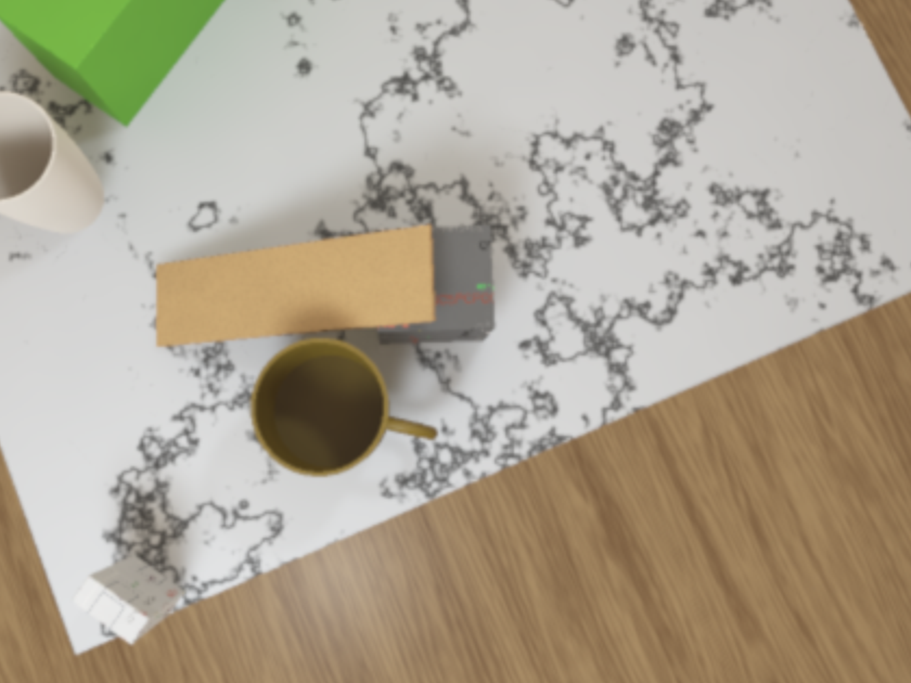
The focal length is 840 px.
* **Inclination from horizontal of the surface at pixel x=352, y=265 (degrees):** 24
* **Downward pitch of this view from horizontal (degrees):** 82
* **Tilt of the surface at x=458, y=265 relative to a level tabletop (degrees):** 0
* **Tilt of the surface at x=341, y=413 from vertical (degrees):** 90
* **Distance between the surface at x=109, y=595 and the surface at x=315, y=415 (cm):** 19.2
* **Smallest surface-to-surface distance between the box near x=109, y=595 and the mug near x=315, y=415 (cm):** 12.7
